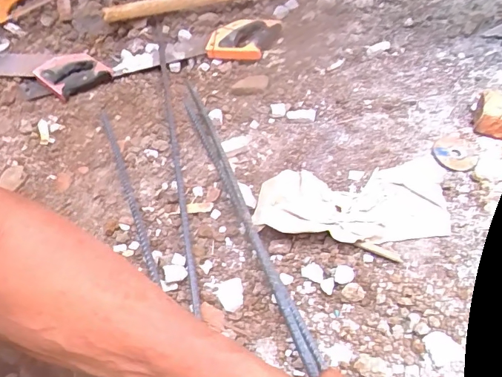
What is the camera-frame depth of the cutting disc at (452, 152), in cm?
69.2
